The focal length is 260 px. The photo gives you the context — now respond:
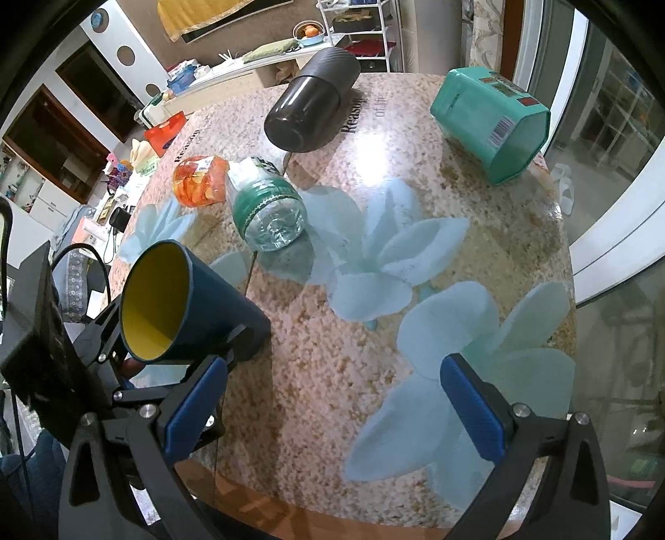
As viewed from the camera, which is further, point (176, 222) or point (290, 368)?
point (176, 222)

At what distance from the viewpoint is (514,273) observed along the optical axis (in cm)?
18.8

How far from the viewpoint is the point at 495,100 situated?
0.14m

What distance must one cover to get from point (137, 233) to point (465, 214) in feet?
1.52

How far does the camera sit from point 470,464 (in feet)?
0.48

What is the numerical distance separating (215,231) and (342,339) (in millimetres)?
194

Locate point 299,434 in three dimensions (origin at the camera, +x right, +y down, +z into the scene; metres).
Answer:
(-0.031, 0.128, 0.187)

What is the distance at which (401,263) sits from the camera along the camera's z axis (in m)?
0.21

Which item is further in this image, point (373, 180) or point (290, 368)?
point (373, 180)

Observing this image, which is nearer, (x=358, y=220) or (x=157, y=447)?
(x=157, y=447)

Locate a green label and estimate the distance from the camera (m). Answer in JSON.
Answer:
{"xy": [251, 200], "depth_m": 0.192}

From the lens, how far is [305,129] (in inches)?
9.37

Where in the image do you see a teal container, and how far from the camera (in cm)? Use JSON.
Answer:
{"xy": [490, 121], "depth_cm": 15.3}

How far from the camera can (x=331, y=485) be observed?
0.17 meters

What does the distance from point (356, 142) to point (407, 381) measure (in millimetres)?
262

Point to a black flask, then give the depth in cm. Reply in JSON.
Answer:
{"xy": [311, 112], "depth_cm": 23.5}

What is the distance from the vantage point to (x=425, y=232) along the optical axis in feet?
0.72

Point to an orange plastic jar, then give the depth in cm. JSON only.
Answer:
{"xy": [199, 185], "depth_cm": 24.4}

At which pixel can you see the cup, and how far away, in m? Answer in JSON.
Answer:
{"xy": [187, 308], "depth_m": 0.112}

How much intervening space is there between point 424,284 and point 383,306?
39mm

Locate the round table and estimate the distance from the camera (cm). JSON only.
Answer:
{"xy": [324, 353], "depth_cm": 20.5}

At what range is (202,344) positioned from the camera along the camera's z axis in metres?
0.13

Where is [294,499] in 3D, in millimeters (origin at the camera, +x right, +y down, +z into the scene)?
(-37, 195, 166)
